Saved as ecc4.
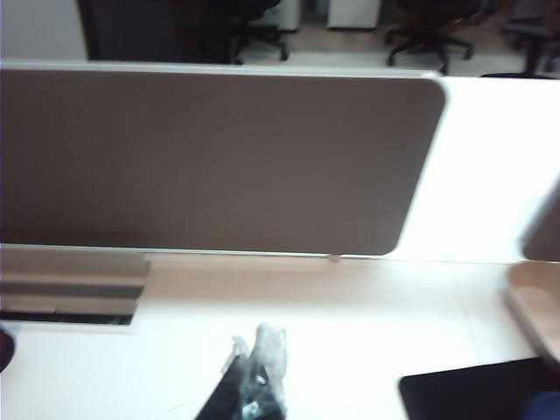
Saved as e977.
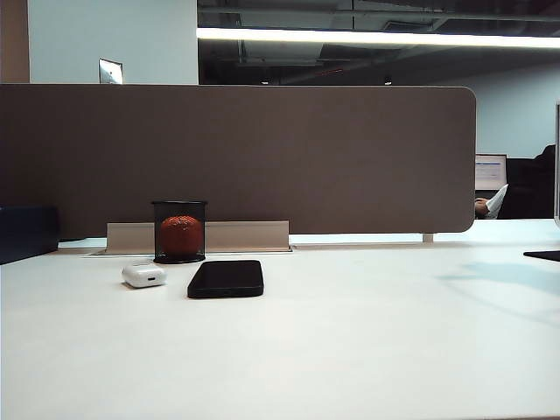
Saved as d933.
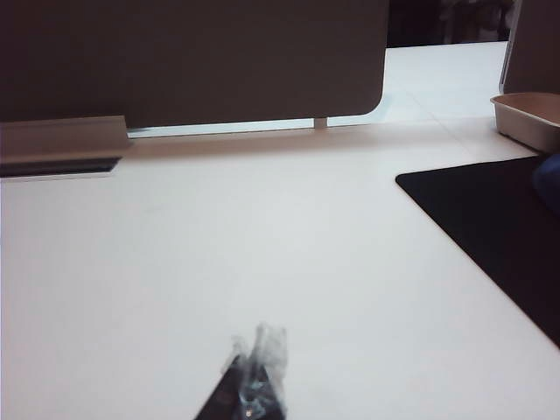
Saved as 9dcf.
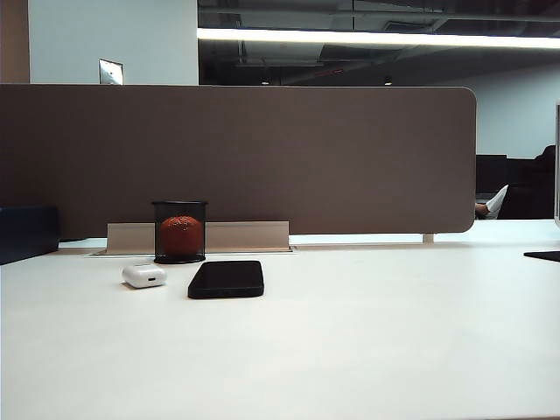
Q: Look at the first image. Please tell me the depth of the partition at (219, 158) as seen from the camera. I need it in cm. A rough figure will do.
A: Looking through the camera, the partition at (219, 158) is about 54 centimeters away.
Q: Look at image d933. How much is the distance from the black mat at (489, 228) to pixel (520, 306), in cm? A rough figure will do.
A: The 3D distance between the black mat at (489, 228) and pixel (520, 306) comes to 11 centimeters.
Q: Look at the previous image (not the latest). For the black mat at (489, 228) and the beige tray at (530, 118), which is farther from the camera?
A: Checking the black mat at (489, 228) against the beige tray at (530, 118), the farther from the camera turns out to be the beige tray.
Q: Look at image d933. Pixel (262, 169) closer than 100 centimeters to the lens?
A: yes
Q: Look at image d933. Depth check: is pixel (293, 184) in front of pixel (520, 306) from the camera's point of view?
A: no
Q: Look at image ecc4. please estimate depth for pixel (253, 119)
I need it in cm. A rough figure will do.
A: The depth of pixel (253, 119) is 50 centimeters.
